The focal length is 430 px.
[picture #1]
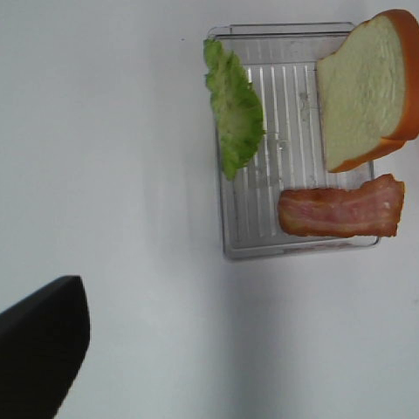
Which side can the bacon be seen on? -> Right
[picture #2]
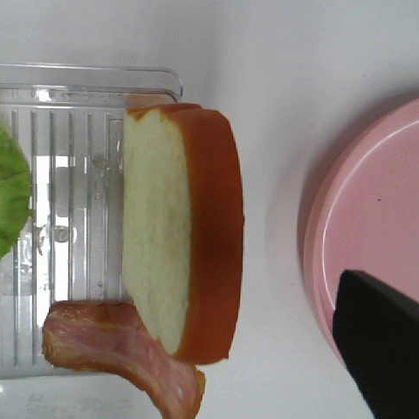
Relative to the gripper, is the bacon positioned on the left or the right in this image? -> Left
